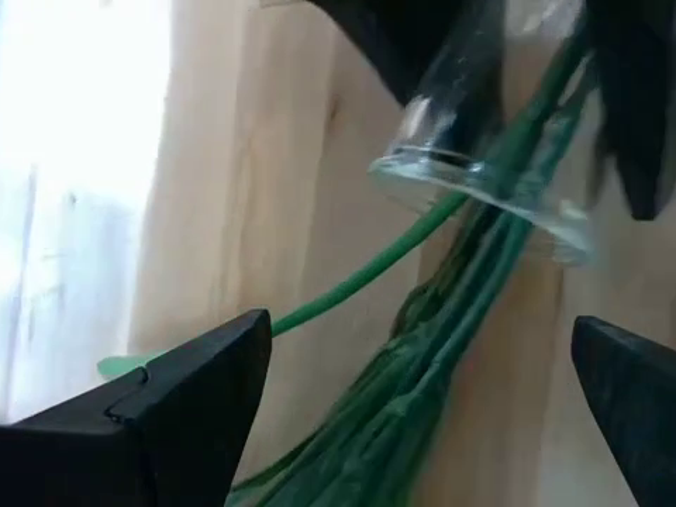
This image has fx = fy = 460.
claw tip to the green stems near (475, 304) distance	1.7 centimeters.
